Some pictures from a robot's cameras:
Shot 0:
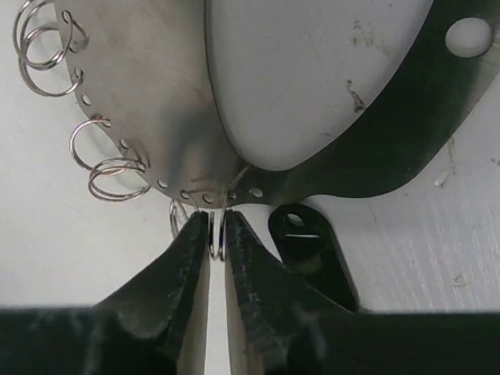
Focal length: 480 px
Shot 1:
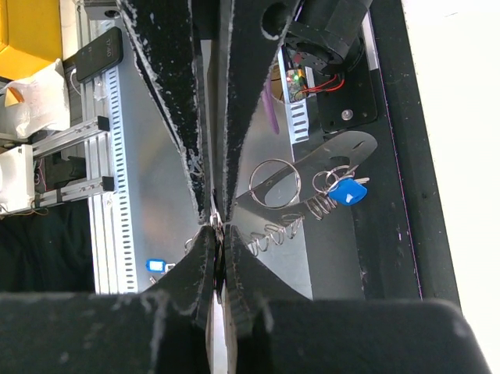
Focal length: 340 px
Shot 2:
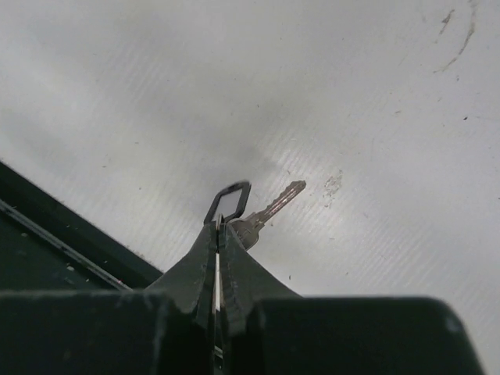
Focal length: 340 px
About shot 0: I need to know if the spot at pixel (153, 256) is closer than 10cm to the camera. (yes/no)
No

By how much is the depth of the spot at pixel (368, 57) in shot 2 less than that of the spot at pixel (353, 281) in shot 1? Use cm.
22.4cm

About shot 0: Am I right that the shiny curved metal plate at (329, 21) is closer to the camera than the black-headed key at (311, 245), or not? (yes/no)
Yes

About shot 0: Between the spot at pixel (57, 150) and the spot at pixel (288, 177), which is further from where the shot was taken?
The spot at pixel (57, 150)

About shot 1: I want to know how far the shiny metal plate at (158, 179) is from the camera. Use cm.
60.0cm

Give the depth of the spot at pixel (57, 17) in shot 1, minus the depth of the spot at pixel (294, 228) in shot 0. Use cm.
185.9cm

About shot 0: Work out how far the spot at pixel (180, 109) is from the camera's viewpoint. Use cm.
14.5cm

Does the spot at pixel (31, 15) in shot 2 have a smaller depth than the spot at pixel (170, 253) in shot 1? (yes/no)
Yes

